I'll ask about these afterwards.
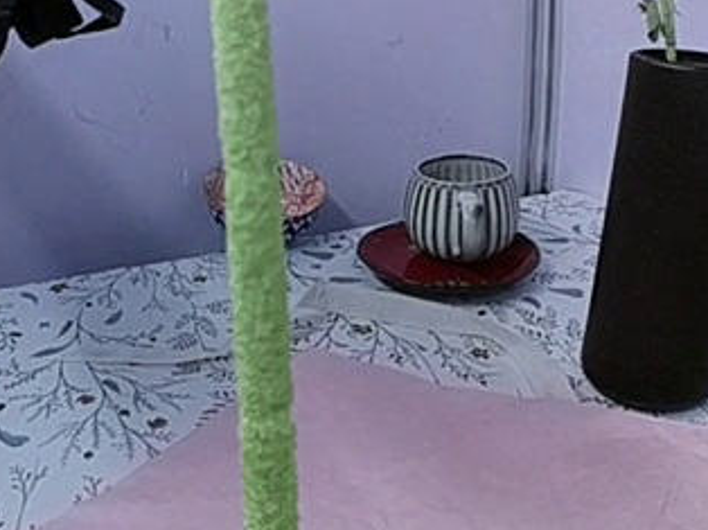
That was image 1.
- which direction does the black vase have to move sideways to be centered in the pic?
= left
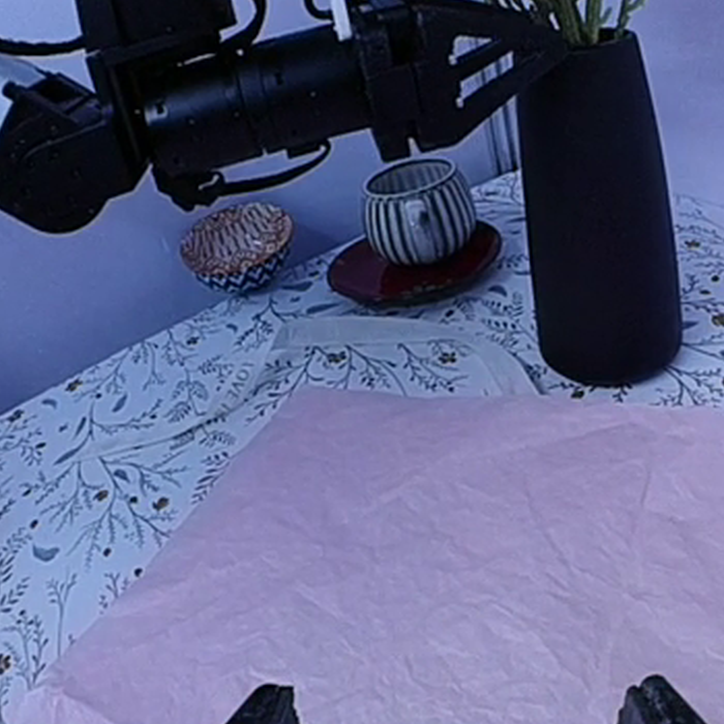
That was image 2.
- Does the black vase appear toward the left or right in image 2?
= right
